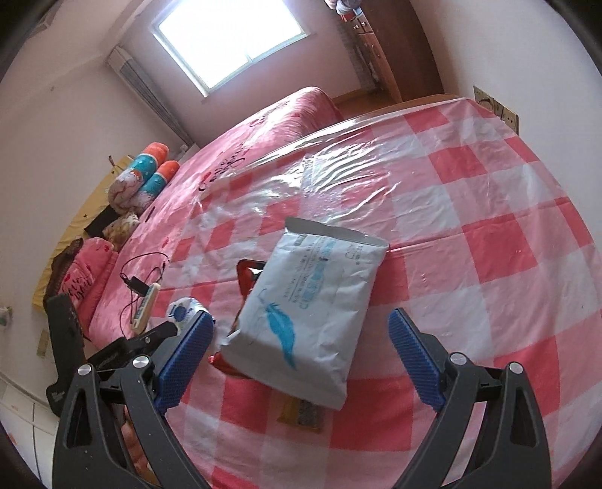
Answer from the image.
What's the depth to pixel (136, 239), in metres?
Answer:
1.213 meters
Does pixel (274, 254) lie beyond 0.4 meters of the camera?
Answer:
nope
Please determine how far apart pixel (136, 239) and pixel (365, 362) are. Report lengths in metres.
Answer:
1.551 meters
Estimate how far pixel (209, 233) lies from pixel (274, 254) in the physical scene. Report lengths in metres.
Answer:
0.229 meters
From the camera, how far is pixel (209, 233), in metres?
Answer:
0.372 meters
